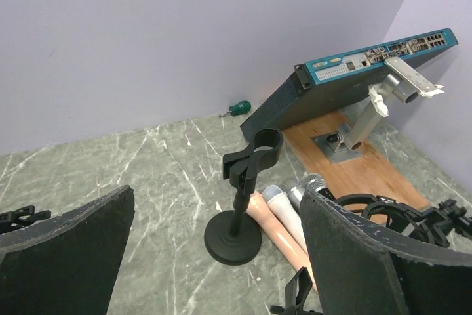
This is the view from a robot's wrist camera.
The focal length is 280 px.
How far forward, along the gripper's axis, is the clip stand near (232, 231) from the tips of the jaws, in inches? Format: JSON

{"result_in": 5.7}

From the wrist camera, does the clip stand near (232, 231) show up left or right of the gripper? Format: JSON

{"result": "right"}

